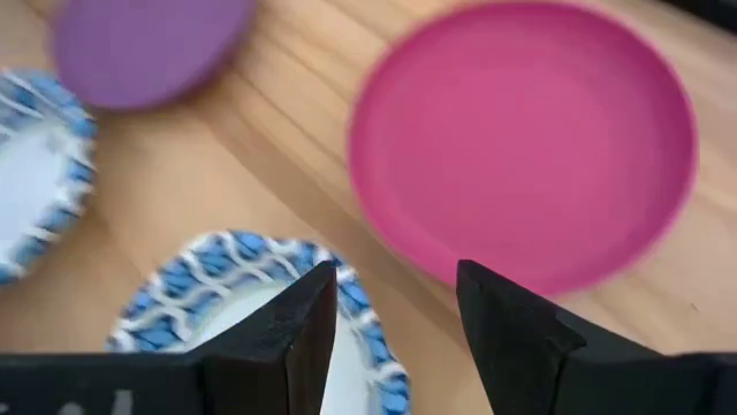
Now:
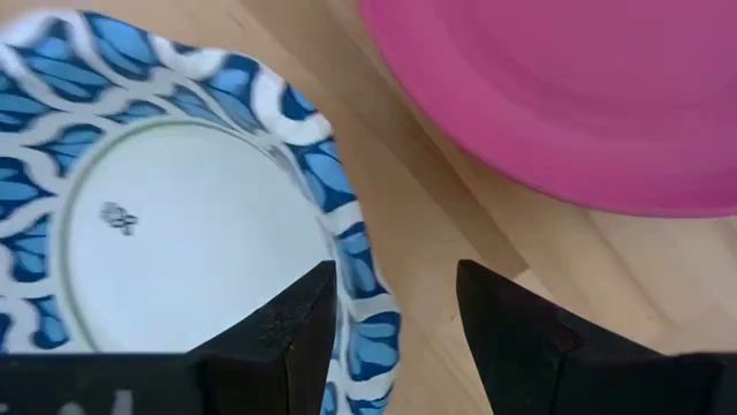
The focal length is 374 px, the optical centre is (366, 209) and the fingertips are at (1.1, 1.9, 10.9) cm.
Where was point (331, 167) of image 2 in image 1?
[360, 289]
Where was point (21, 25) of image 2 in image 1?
[198, 241]
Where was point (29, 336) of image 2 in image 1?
out of view
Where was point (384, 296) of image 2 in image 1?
[397, 362]
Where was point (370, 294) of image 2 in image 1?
[389, 361]
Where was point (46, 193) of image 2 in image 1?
[179, 338]
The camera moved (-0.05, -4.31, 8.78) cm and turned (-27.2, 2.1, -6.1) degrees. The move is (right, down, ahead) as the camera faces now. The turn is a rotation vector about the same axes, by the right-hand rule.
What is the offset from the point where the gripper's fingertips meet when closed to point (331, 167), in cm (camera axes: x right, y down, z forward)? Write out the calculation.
In image 1: (360, 289)
Lens distortion: small
Corrected for the turn = (360, 289) rotated by (27.2, -2.1, 6.1) degrees = (347, 106)
Parallax in y = 106 - 167 = -61 px
Pixels from centre = 106 - 209 = -103 px
Depth = (focal length × move down - pixels from centre × move ahead) / parallax = (374 × (-4.31) - (-103) × 8.78) / (-61) = (-1611.94 - (-904.34)) / (-61) = -707.6 / (-61) = 11.6 cm
Right of the camera = (x - centre x) × depth / focal length = (331 - 366) × 11.6 / 374 = -1.1 cm
Down from the camera = (y - centre y) × depth / focal length = (167 - 209) × 11.6 / 374 = -1.3 cm
From the fingertips = (right, down, depth) - fingertips = (-1.1, -1.3, 11.6) - (1.1, 1.9, 10.9) = (-2.2, -3.2, 0.7) cm
Between the fingers? no
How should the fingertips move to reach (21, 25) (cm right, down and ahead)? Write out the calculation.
In image 1: (198, 241)
Lens distortion: small
Corrected for the turn = (198, 241) rotated by (27.2, -2.1, 6.1) degrees = (172, 33)
Parallax in x = 172 - 21 = 151 px
Pixels from centre = 172 - 366 = -194 px
Depth = (focal length × move right - pixels from centre × move ahead) / parallax = (374 × (-0.05) - (-194) × 8.78) / 151 = (-18.7 - (-1703.32)) / 151 = 1684.62 / 151 = 11.2 cm
Right of the camera = (x - centre x) × depth / focal length = (21 - 366) × 11.2 / 374 = -10.3 cm
Down from the camera = (y - centre y) × depth / focal length = (25 - 209) × 11.2 / 374 = -5.5 cm
From the fingertips = (right, down, depth) - fingertips = (-10.3, -5.5, 11.2) - (1.1, 1.9, 10.9) = (-11.4, -7.4, 0.3) cm
Between the fingers? no
